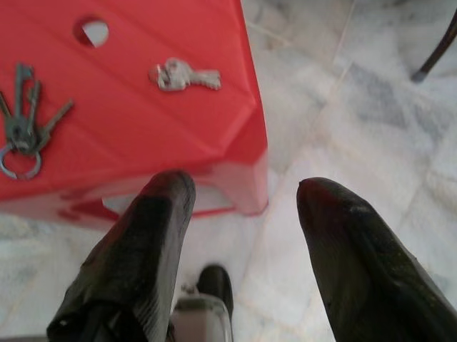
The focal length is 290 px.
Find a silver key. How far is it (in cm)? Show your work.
Location: (185, 75)
Endpoints: (158, 74), (219, 74)
Span in pixels = 219 - 158 = 61 px
Physical span: about 4.9 cm
Distance from the camera = focal length * physical span / span in pixels = 290 * 4.9 / 61 = 23.3 cm
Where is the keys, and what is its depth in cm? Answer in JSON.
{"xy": [24, 129], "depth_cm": 22.8}
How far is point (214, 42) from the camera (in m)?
0.239
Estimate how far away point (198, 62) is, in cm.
23.5
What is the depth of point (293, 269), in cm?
61.2
